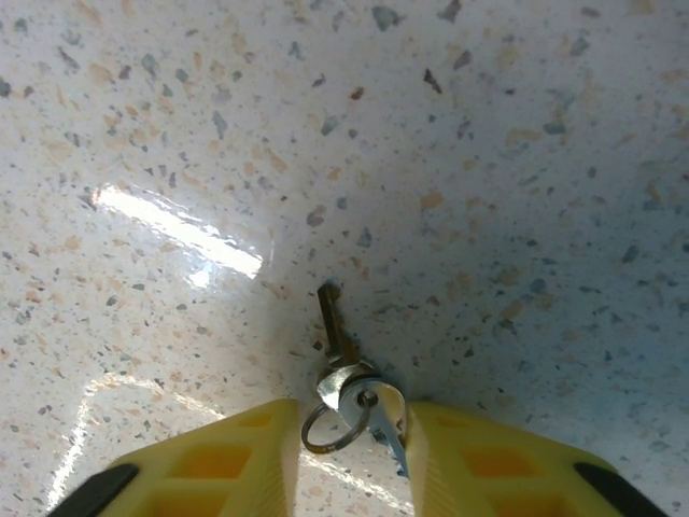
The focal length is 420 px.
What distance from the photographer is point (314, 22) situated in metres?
0.066

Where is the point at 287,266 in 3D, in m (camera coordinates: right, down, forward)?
(-0.011, 0.001, 0.082)

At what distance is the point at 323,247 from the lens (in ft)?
0.262

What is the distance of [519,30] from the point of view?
6.3 cm

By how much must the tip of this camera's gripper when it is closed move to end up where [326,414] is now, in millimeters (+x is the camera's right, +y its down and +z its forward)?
(-6, -1, 1)

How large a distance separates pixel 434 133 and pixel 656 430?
2.96 inches

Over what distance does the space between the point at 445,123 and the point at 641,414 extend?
70 mm

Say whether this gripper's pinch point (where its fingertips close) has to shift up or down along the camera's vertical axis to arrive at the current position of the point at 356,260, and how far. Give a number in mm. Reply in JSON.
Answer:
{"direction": "up", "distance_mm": 35}

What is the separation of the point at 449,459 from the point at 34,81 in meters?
0.097

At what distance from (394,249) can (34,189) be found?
0.238 feet

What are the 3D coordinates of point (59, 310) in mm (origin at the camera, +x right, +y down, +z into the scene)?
(-64, 11, 94)

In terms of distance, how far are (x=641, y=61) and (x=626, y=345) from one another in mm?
49

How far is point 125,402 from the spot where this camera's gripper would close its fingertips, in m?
0.056

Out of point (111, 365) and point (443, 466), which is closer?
point (443, 466)

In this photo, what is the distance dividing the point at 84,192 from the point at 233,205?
31 millimetres

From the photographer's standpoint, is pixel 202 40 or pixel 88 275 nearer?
pixel 202 40

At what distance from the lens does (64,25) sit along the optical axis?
0.233 ft

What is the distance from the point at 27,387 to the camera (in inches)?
4.10

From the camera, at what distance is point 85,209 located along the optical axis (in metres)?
0.084

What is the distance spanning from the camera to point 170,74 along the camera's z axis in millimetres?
72

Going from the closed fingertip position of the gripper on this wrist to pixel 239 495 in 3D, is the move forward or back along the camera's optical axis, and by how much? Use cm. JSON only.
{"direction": "back", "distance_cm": 3.6}

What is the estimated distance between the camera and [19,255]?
90mm

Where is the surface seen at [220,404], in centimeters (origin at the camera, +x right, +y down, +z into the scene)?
(-2.9, 3.3, 9.8)

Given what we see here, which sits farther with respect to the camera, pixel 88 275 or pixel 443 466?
pixel 88 275

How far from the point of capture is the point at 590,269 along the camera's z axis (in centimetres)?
7.5
